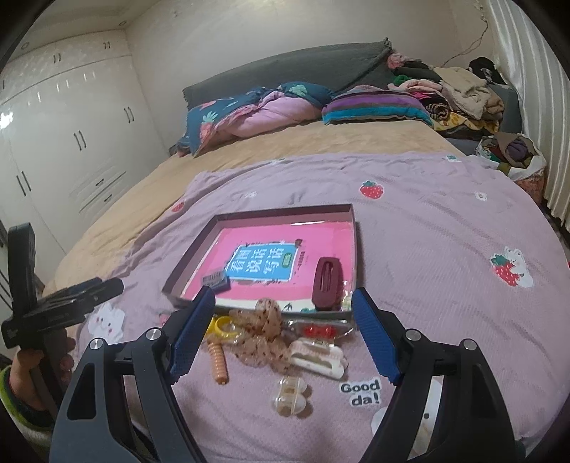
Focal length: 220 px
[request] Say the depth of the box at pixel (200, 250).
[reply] 430 millimetres.
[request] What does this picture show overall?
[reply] A black gripper reaches over a bed where an open box and a scatter of small accessories lie on a patterned sheet.
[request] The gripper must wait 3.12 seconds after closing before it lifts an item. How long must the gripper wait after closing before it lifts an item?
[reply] It must wait 3.12 seconds.
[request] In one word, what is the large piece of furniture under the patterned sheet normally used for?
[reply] Sleeping
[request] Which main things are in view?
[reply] Bed, open box, small accessories, folded fabrics, white cupboards, gripper
